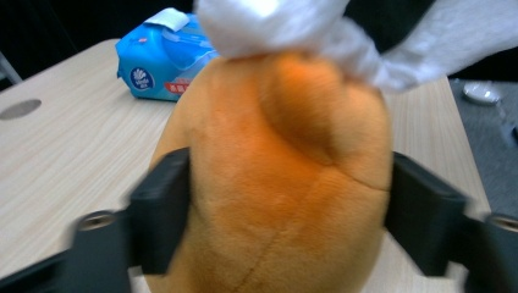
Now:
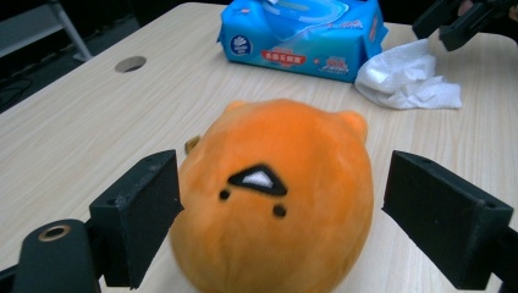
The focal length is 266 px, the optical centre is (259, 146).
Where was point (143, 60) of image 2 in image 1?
[38, 103]
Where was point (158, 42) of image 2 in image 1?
[63, 82]
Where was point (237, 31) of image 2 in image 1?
[135, 63]
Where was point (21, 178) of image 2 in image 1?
out of view
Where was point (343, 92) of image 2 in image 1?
hidden
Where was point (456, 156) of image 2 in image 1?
hidden
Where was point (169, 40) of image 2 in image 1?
[76, 80]
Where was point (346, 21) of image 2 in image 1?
hidden
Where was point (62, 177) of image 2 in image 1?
out of view
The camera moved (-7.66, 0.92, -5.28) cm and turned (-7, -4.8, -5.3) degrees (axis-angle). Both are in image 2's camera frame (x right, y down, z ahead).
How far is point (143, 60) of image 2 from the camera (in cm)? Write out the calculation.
Same point in image 1: (38, 103)
Lens distortion: small
Without the rotation = (38, 103) rotated by (7, 4.8, 5.3) degrees = (73, 54)
Disparity in x = 73 - 143 = -70 px
Pixels from centre = 73 - 259 = -186 px
Depth = (focal length × move right - pixels from centre × move ahead) / disparity = (266 × (-7.66) - (-186) × (-5.28)) / (-70) = (-2037.56 - 982.08) / (-70) = -3019.64 / (-70) = 43.1 cm
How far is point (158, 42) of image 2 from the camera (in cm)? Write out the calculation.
Same point in image 1: (63, 82)
Lens distortion: small
Without the rotation = (63, 82) rotated by (7, 4.8, 5.3) degrees = (96, 34)
Disparity in x = 96 - 158 = -62 px
Pixels from centre = 96 - 259 = -163 px
Depth = (focal length × move right - pixels from centre × move ahead) / disparity = (266 × (-7.66) - (-163) × (-5.28)) / (-62) = (-2037.56 - 860.64) / (-62) = -2898.2 / (-62) = 46.7 cm
